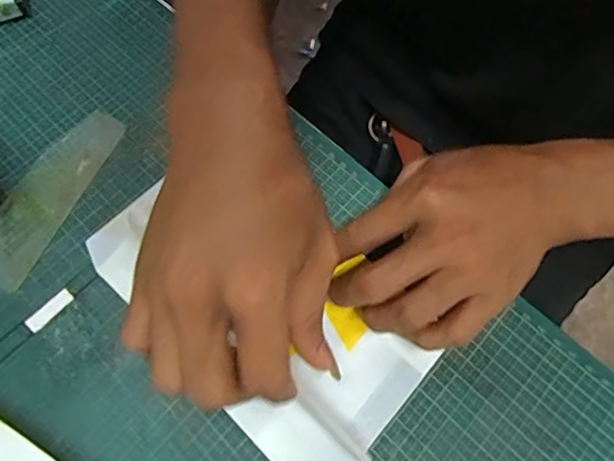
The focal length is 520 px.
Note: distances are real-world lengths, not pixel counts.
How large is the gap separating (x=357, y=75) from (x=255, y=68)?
0.22m

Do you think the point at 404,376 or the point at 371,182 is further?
the point at 371,182

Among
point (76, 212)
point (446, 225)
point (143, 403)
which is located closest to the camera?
point (446, 225)

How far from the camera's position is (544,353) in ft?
0.99

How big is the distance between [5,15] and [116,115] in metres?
0.12

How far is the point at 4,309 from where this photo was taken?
0.996 feet

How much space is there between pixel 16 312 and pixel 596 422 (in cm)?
32.4

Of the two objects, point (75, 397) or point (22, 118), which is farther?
point (22, 118)

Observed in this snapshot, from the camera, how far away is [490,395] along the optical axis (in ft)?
0.96

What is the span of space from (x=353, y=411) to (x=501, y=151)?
16.1 cm

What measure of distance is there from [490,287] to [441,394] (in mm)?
65

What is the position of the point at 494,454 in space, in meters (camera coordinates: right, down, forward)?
(0.096, 0.113, 0.284)

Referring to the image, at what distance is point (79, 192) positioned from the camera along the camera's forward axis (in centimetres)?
32.7

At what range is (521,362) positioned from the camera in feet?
0.98

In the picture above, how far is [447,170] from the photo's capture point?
0.27m

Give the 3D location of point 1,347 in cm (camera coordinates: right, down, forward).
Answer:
(-17.1, 6.4, 29.7)

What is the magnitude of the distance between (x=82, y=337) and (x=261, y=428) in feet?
0.37

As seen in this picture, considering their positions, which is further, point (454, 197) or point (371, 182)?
point (371, 182)

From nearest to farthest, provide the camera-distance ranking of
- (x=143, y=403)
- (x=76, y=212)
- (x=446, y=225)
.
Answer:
(x=446, y=225), (x=143, y=403), (x=76, y=212)

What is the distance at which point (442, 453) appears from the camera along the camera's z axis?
283 mm

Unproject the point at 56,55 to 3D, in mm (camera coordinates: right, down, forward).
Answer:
(-180, -126, 362)

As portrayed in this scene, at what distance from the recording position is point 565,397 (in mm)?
293

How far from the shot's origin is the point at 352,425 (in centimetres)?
28.5
